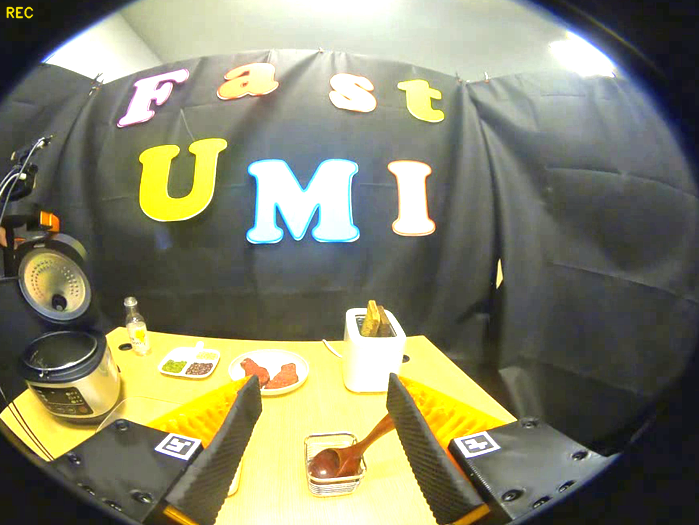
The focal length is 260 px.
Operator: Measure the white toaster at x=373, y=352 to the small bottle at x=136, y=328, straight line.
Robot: ~25.1 inches
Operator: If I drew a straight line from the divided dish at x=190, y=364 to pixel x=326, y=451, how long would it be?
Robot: ~18.6 inches
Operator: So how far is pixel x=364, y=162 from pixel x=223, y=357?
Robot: ~32.4 inches
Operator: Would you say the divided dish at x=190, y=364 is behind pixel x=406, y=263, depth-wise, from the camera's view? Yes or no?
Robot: no
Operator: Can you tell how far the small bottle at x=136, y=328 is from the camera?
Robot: ~20.1 inches
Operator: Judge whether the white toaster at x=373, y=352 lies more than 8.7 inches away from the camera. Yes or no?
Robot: yes
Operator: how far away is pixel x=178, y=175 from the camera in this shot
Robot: ~26.2 inches
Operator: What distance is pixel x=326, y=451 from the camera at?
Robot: ~10.6 inches
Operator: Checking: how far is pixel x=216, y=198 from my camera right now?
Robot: ~28.0 inches
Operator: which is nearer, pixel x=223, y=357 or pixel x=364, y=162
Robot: pixel x=223, y=357
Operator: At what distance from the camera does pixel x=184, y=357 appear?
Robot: ~22.4 inches
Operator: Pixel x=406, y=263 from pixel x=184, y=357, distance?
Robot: ~30.8 inches
